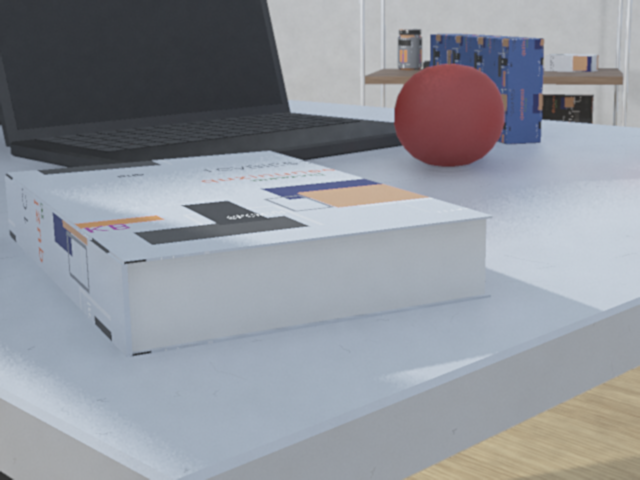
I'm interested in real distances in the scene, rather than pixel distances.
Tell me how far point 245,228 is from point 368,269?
49mm

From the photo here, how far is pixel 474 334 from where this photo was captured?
0.368m

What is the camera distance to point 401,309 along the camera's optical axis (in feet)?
1.298

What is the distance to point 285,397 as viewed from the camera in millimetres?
311

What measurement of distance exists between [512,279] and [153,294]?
165 mm

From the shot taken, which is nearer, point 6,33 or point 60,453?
point 60,453

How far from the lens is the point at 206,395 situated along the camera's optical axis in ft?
1.030

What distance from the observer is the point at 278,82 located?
1.024 meters

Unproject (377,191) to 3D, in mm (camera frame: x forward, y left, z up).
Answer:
(463, -26, 22)

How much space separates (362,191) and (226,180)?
7.4cm

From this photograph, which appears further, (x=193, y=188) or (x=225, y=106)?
(x=225, y=106)

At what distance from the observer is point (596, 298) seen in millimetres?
410

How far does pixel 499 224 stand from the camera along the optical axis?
0.549 meters

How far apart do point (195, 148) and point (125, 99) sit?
16.3 centimetres

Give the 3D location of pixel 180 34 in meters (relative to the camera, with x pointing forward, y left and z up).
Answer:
(0.954, 0.129, 0.190)

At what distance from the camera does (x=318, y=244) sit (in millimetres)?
376

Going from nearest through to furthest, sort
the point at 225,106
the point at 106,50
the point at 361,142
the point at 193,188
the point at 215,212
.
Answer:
the point at 215,212, the point at 193,188, the point at 361,142, the point at 106,50, the point at 225,106
